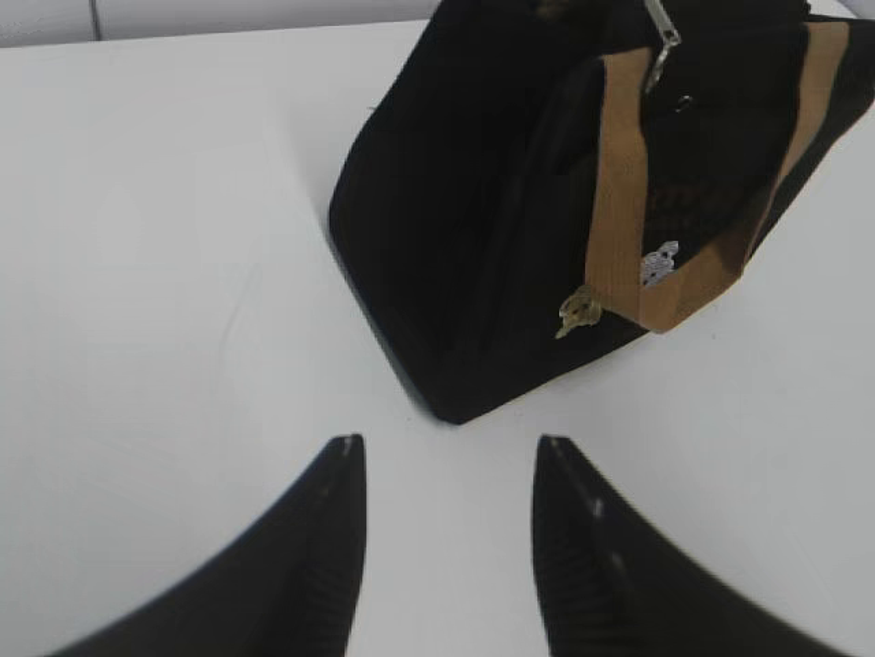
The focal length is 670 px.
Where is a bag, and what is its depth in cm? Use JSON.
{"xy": [465, 233], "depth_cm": 33.6}
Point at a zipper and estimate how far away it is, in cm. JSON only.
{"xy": [666, 30], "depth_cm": 25.6}
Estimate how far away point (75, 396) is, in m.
0.333
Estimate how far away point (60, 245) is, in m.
0.376
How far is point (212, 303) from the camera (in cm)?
37.7
